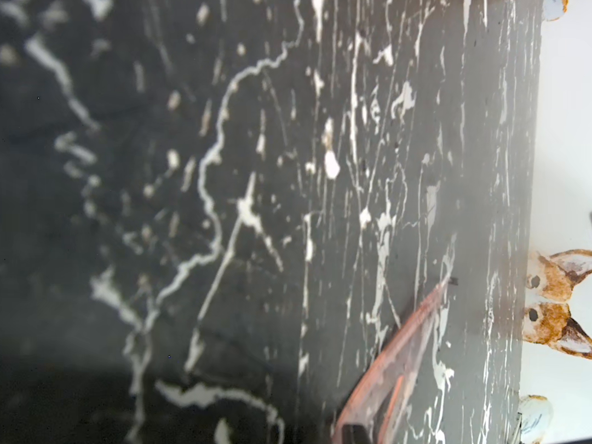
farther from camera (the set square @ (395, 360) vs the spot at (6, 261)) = the set square @ (395, 360)
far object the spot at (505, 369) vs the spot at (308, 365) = the spot at (505, 369)
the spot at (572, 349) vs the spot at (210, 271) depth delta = 40.9 centimetres
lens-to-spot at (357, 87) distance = 10.4 centimetres
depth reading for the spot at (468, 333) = 22.5 centimetres
